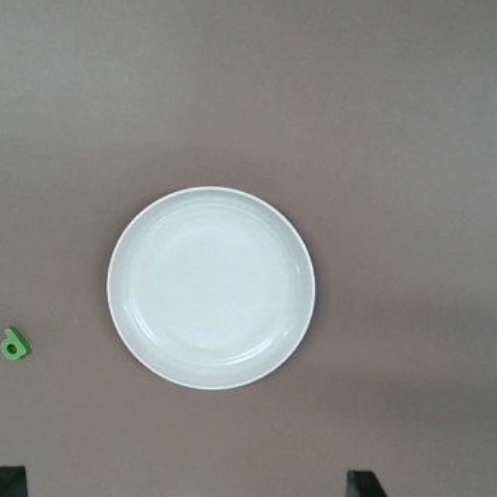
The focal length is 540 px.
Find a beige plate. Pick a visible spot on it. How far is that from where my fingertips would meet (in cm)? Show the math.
Where the fingertips would meet: at (191, 482), depth ≈ 16.4 cm
Beige plate: at (210, 287), depth ≈ 53.6 cm
Forward = object depth - fingertip depth = 53.6 - 16.4 = 37.2 cm
Right of the fingertips ≈ -0.6 cm
Down from the fingertips ≈ -5.7 cm
Distance = √(forward² + right² + down²) = √(37.2² + (-0.6)² + (-5.7)²) = 37.6 cm
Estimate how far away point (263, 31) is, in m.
0.487
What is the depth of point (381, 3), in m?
0.477
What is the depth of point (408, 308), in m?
0.535
